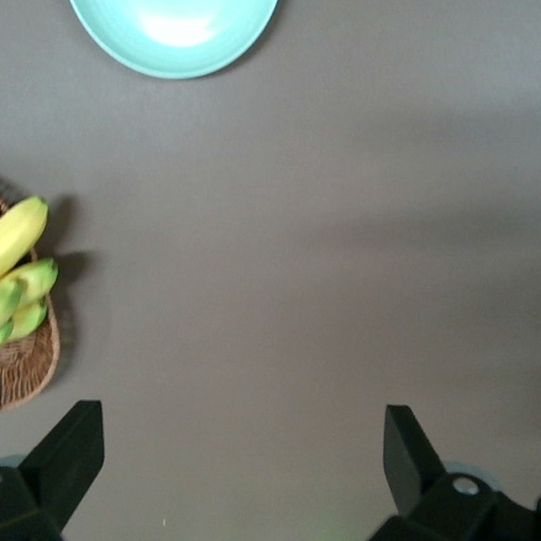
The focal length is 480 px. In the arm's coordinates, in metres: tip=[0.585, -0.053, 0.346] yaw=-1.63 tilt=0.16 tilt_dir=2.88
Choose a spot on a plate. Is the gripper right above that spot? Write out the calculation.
Plate: pixel (176, 12)
Spot straight below the gripper: (275, 226)
Offset right in the picture ≈ -0.090 m
Offset up in the picture ≈ 0.208 m
Picture right, in the arm's axes = (cos(yaw), sin(yaw)) = (cos(-1.63), sin(-1.63)) = (-0.059, -0.998)
Picture up, in the arm's axes = (-sin(yaw), cos(yaw)) = (0.998, -0.059)
Move = offset right × picture right + offset up × picture up = -0.090 × (-0.059, -0.998) + 0.208 × (0.998, -0.059) = (0.213, 0.078) m
Target = tip + move = (0.585, -0.053) + (0.213, 0.078) = (0.798, 0.025) m
Length of the move = √(0.213² + 0.078²) = 0.227 m
Lined up (within 0.02 m)? 0.227 ≥ 0.02, so no
